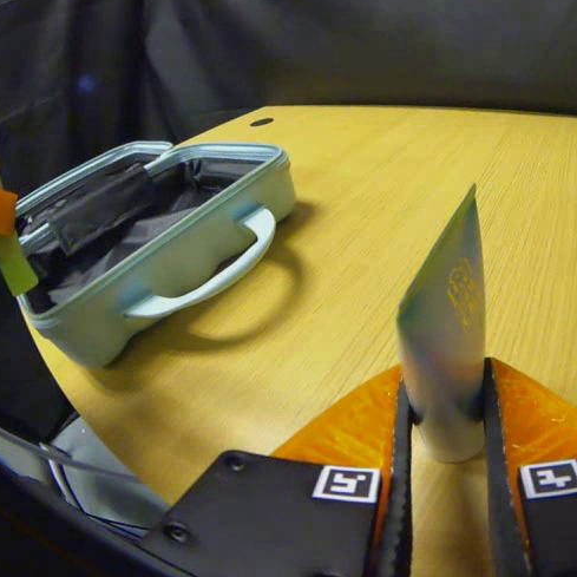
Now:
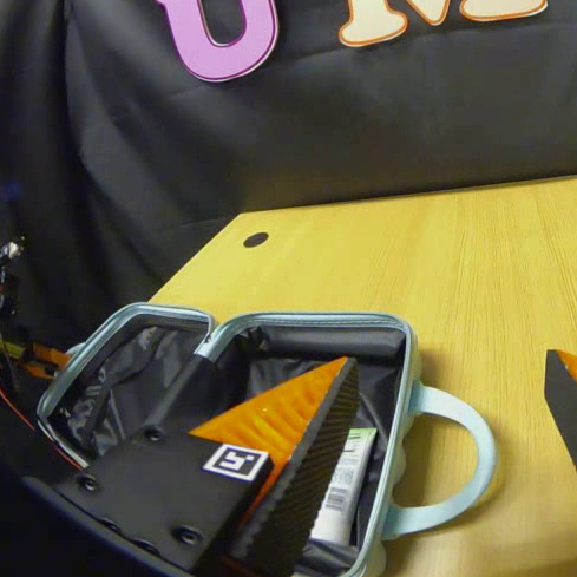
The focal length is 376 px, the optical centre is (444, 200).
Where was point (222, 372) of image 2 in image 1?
[153, 186]
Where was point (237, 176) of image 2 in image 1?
[267, 72]
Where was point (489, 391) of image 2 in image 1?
[325, 242]
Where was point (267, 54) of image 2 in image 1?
out of view
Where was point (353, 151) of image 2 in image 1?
[359, 59]
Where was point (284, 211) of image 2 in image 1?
[299, 106]
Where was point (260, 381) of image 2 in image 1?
[182, 202]
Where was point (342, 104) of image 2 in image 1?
[356, 17]
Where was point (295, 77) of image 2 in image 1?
out of view
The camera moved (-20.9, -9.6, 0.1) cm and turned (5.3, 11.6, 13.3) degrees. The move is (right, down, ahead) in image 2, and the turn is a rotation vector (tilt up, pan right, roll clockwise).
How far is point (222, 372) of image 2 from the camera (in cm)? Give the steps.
In image 1: (153, 186)
Lens distortion: too large to triangulate
Depth: about 30.0 cm
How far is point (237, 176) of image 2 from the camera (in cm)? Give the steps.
In image 1: (267, 72)
Lens distortion: too large to triangulate
Depth: about 68.5 cm
